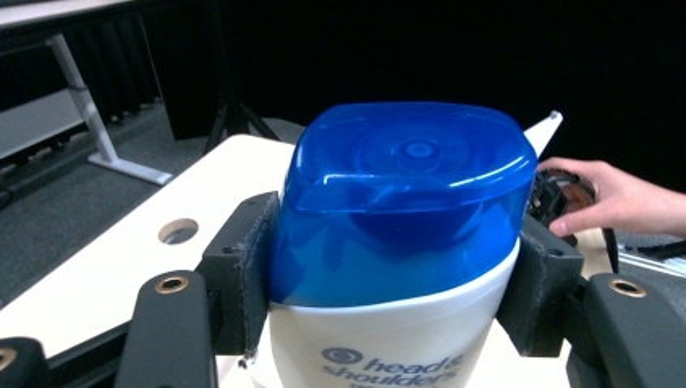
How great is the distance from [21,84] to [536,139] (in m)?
1.797

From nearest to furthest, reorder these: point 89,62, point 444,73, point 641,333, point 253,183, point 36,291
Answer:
1. point 641,333
2. point 36,291
3. point 253,183
4. point 444,73
5. point 89,62

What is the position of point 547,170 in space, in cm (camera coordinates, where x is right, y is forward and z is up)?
(22.2, 37.9, 2.6)

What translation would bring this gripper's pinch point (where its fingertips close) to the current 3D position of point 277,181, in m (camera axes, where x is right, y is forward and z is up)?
(-0.109, 0.419, 0.026)

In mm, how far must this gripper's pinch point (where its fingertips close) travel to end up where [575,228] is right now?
333

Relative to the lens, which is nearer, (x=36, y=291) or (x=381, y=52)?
(x=36, y=291)

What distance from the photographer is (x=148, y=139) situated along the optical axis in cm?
191.1

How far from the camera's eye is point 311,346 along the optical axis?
0.079 metres

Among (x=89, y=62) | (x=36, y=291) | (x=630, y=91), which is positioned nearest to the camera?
(x=36, y=291)

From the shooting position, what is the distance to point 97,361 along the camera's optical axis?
0.060 metres

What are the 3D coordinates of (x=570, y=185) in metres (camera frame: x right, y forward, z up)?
(0.246, 0.378, 0.010)

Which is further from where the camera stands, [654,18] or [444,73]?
[444,73]

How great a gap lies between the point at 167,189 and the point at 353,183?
1.695 ft

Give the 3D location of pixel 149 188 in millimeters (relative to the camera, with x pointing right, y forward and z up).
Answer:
(-864, 1561, 26)

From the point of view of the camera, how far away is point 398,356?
7.6 cm

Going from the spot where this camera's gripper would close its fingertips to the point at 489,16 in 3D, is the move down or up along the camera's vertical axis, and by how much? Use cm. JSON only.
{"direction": "up", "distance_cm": 41.2}

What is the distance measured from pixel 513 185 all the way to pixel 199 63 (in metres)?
1.691

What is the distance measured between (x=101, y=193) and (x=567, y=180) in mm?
1743

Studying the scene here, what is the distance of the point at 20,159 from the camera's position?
1.674m

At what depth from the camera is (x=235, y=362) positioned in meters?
0.317

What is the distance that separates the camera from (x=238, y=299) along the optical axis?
0.229ft

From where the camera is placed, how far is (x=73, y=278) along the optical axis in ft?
1.257

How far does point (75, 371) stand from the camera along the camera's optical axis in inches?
2.29

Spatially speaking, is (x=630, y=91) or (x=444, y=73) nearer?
(x=630, y=91)

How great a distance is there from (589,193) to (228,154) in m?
0.508

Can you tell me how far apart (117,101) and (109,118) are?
0.382 ft

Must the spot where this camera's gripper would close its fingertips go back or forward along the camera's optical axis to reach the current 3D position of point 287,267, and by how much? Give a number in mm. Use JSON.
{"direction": "back", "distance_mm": 40}
